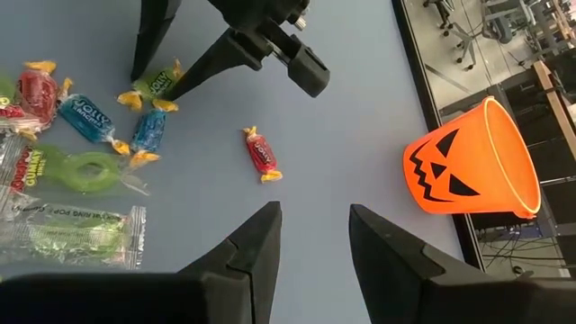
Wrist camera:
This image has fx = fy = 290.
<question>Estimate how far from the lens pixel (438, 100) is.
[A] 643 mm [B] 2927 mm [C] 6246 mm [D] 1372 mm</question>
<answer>B</answer>
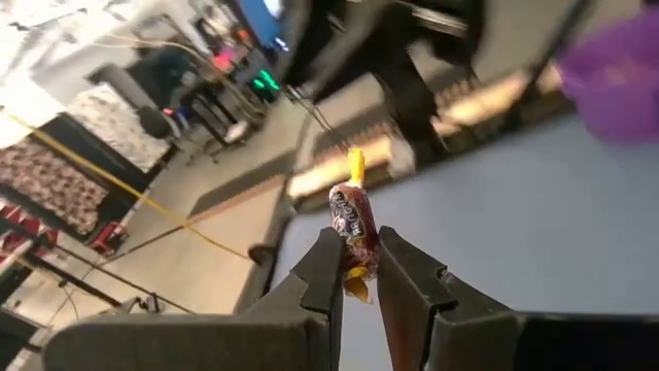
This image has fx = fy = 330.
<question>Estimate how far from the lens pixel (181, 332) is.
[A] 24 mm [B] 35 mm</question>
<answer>B</answer>
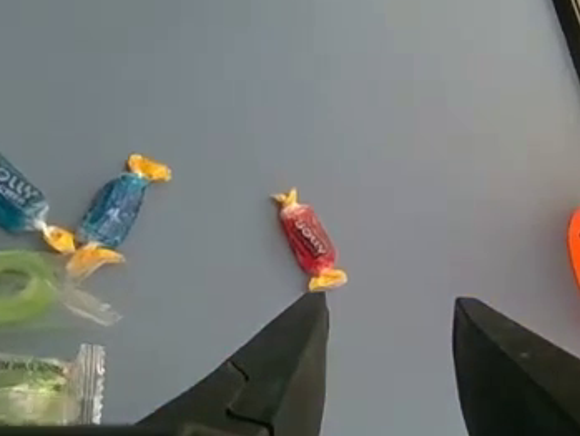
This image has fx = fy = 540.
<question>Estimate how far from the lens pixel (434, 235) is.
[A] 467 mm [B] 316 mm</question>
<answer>B</answer>
